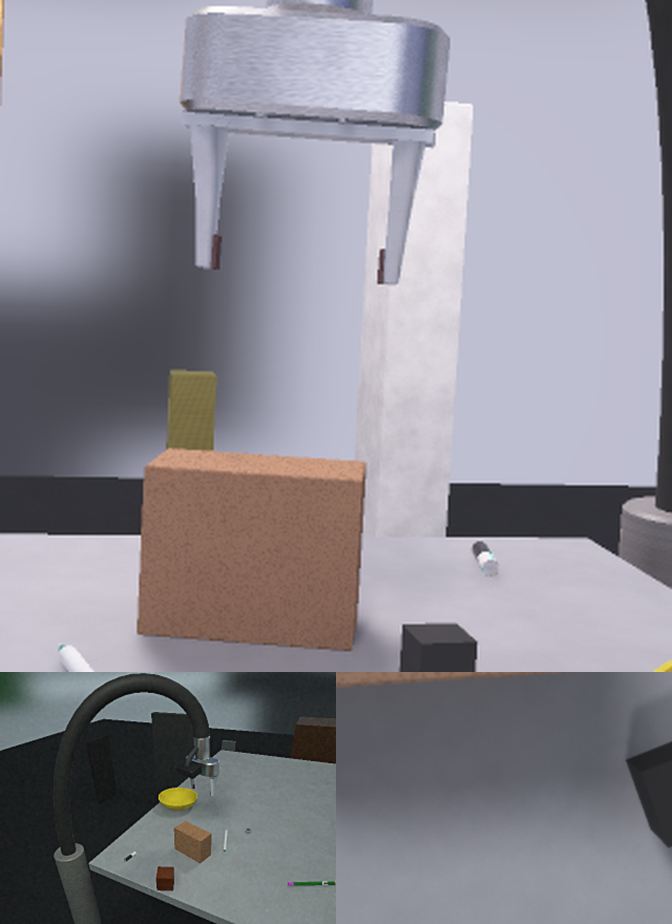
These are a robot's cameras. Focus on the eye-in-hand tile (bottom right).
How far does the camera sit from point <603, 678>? Along the camera's viewing axis, point <603, 678> is 25.4 centimeters out.
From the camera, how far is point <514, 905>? The camera sees point <514, 905> at a depth of 26.7 centimeters.
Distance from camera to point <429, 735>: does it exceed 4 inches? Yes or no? Yes
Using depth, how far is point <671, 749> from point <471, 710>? The estimated distance from point <471, 710> to point <671, 749> is 6.5 centimeters.
